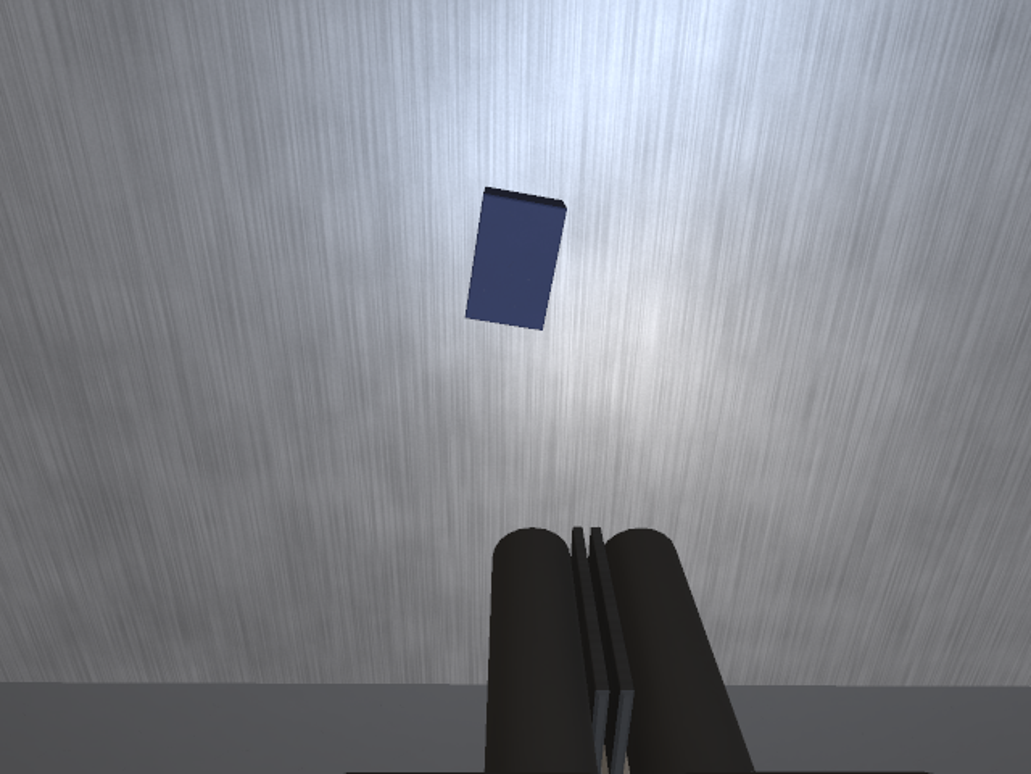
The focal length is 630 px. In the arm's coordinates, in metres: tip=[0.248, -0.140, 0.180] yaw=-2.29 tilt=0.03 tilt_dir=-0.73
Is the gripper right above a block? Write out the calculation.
Block: pixel (514, 258)
Spot straight below the gripper: (539, 297)
Error right in the picture ≈ -0.008 m
Error up in the picture ≈ 0.012 m
Picture right, in the arm's axes = (cos(yaw), sin(yaw)) = (cos(-2.29), sin(-2.29)) = (-0.659, -0.752)
Picture up, in the arm's axes = (-sin(yaw), cos(yaw)) = (0.752, -0.659)
Move = error right × picture right + error up × picture up = -0.008 × (-0.659, -0.752) + 0.012 × (0.752, -0.659) = (0.014, -0.002) m
New position = tip + move = (0.248, -0.140) + (0.014, -0.002) = (0.262, -0.142) m
Distance to move = √(0.014² + (-0.002)²) = 0.014 m
Lined up (within 0.02 m)? 0.014 < 0.02, so yes
